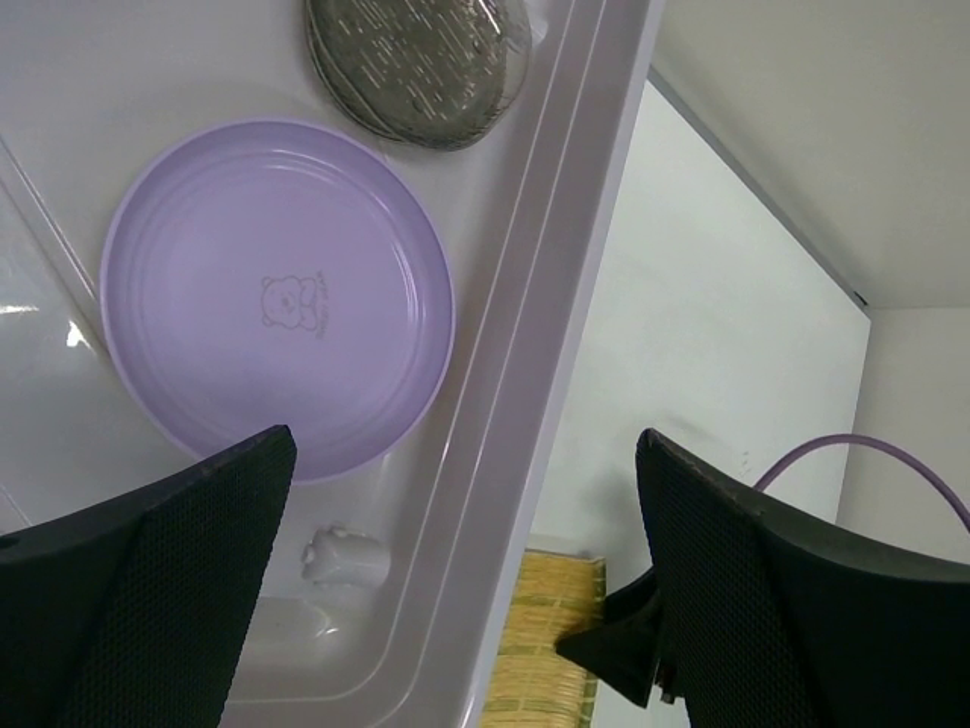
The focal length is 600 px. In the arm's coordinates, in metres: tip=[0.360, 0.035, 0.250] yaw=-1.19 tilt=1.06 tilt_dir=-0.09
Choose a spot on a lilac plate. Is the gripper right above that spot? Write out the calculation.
Lilac plate: pixel (278, 284)
Where the gripper would land: (219, 401)
Offset right in the picture ≈ 0.031 m
Offset up in the picture ≈ 0.066 m
Picture right, in the arm's axes = (cos(yaw), sin(yaw)) = (cos(-1.19), sin(-1.19)) = (0.372, -0.928)
Picture up, in the arm's axes = (-sin(yaw), cos(yaw)) = (0.928, 0.372)
Move = offset right × picture right + offset up × picture up = 0.031 × (0.372, -0.928) + 0.066 × (0.928, 0.372) = (0.073, -0.004) m
New position = tip + move = (0.360, 0.035) + (0.073, -0.004) = (0.433, 0.031) m
Distance to move = √(0.073² + (-0.004)²) = 0.073 m
Lined up (within 0.02 m)? 0.073 ≥ 0.02, so no
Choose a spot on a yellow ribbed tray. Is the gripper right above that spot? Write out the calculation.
Yellow ribbed tray: pixel (537, 689)
Where the gripper would land: (219, 401)
Offset right in the picture ≈ 0.254 m
Offset up in the picture ≈ -0.245 m
Picture right, in the arm's axes = (cos(yaw), sin(yaw)) = (cos(-1.19), sin(-1.19)) = (0.372, -0.928)
Picture up, in the arm's axes = (-sin(yaw), cos(yaw)) = (0.928, 0.372)
Move = offset right × picture right + offset up × picture up = 0.254 × (0.372, -0.928) + (-0.245) × (0.928, 0.372) = (-0.133, -0.327) m
New position = tip + move = (0.360, 0.035) + (-0.133, -0.327) = (0.227, -0.292) m
Distance to move = √((-0.133)² + (-0.327)²) = 0.353 m
Lined up (within 0.02 m)? 0.353 ≥ 0.02, so no
